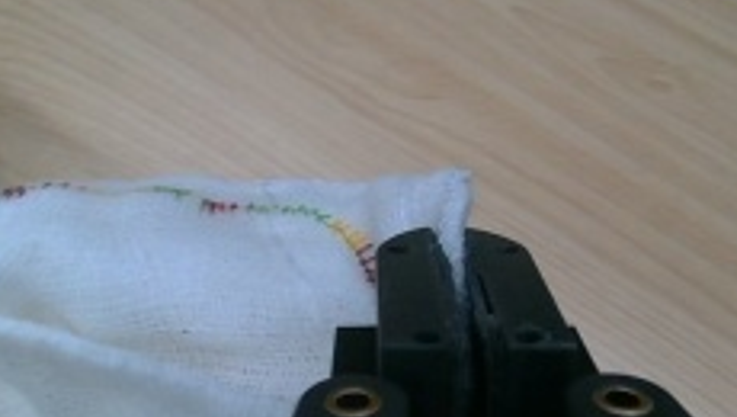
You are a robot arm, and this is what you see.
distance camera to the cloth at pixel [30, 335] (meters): 0.15
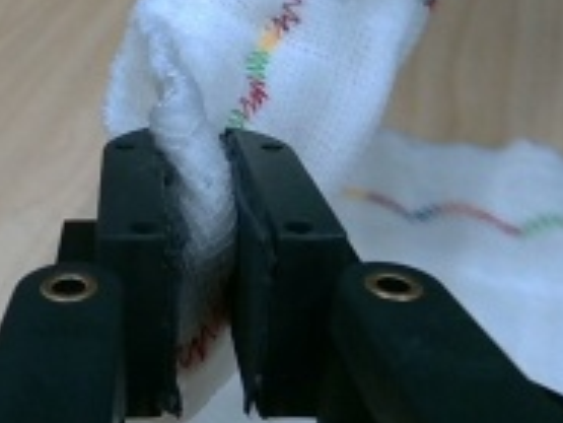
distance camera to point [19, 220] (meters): 0.22
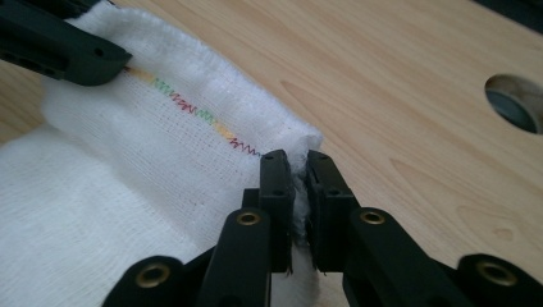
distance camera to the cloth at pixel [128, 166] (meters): 0.10
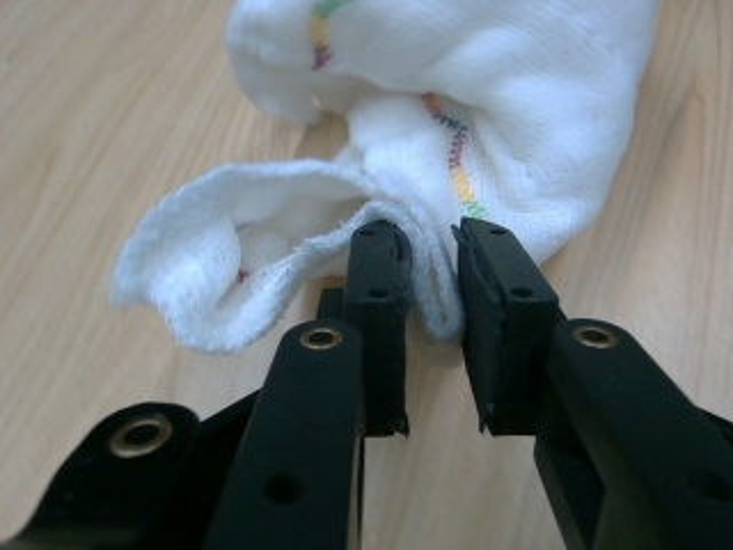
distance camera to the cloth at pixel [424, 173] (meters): 0.14
